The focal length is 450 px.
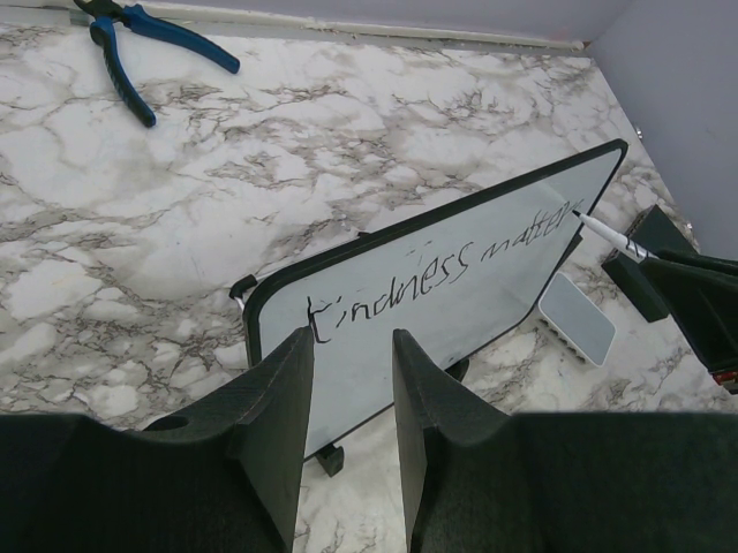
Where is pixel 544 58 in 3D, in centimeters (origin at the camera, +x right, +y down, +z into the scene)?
(27.7, -36.1, 72.2)

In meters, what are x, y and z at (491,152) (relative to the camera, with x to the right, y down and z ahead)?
(0.154, -0.167, 0.582)

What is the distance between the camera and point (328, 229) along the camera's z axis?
17.37 inches

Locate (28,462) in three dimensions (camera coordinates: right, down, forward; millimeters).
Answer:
(-25, 13, 33)

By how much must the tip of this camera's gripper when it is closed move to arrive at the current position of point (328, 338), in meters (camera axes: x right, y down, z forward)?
(-0.017, 0.011, 0.089)

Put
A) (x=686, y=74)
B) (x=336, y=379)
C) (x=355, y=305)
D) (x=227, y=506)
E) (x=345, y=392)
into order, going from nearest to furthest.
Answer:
(x=227, y=506) → (x=355, y=305) → (x=336, y=379) → (x=345, y=392) → (x=686, y=74)

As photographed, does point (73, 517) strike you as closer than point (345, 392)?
Yes

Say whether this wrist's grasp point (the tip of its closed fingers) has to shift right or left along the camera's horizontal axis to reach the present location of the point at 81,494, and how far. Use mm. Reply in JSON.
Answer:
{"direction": "left", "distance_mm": 18}

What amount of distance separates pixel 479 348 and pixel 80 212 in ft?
1.183

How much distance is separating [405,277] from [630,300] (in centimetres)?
46.8

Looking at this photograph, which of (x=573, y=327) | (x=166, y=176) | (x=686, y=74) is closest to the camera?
(x=166, y=176)

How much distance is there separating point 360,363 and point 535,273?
0.179 m

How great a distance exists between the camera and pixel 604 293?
0.572 metres

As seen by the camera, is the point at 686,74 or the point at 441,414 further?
the point at 686,74

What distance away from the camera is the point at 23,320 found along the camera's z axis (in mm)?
315

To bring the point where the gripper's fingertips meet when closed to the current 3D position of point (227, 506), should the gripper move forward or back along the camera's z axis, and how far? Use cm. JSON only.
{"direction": "back", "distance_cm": 8.4}

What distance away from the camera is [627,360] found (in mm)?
546

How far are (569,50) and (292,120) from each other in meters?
0.588

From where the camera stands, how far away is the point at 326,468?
13.68 inches

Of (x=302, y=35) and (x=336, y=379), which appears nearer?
(x=336, y=379)

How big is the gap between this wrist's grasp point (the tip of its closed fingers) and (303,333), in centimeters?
1.8

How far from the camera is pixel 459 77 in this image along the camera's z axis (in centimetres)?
61.2

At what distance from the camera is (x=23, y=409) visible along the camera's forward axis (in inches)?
11.70

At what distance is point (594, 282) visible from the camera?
22.49 inches

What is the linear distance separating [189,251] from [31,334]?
12.5 centimetres

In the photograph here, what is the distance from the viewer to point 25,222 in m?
0.337

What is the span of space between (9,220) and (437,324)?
32.6cm
